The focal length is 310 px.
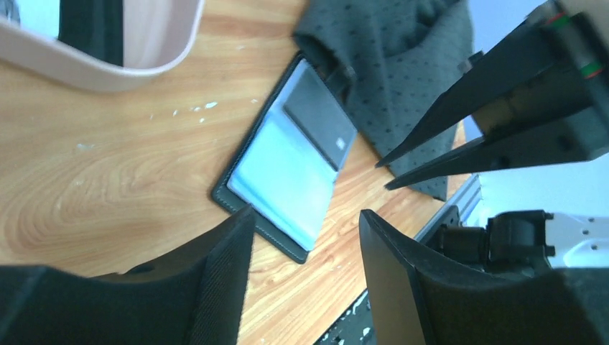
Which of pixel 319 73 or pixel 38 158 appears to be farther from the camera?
pixel 319 73

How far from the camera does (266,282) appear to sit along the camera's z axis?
9.26 inches

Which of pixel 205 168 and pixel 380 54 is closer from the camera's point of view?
pixel 205 168

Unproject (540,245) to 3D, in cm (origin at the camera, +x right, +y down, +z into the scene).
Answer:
(27.8, 8.4, 37.0)

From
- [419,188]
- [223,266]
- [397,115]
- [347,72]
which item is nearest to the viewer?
[223,266]

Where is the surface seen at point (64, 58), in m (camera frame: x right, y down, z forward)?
(-0.100, -0.048, 0.125)

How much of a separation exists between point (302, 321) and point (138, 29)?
9.48 inches

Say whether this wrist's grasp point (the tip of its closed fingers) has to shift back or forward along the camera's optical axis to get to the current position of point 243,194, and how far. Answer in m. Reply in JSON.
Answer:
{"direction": "forward", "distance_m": 0.064}

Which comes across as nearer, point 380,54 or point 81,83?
point 81,83

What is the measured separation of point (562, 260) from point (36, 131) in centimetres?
48.3

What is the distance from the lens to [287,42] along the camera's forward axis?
0.890ft

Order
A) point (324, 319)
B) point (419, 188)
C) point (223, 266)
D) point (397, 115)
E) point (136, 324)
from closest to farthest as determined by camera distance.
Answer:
point (136, 324)
point (223, 266)
point (324, 319)
point (397, 115)
point (419, 188)

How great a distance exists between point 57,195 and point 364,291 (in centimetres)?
28.5

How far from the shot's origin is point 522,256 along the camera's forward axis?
1.232 ft

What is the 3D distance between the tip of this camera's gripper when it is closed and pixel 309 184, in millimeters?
116

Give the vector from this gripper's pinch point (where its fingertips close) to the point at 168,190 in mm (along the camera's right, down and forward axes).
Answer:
(-84, -10, 36)

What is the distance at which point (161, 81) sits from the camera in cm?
18.7

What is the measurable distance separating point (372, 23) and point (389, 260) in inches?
11.16

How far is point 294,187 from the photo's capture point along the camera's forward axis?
25.2 centimetres

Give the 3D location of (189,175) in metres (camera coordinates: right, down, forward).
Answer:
(-0.076, 0.000, 0.196)

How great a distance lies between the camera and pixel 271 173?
0.768 feet

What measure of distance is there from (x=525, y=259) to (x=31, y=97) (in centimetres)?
47.8

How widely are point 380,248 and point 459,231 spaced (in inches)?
16.20

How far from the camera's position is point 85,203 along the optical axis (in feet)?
0.505

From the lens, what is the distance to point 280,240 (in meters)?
0.238

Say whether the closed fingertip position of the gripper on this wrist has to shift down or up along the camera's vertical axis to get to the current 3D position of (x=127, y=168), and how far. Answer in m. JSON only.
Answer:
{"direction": "up", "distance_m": 0.022}

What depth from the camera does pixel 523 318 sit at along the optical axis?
0.130 feet
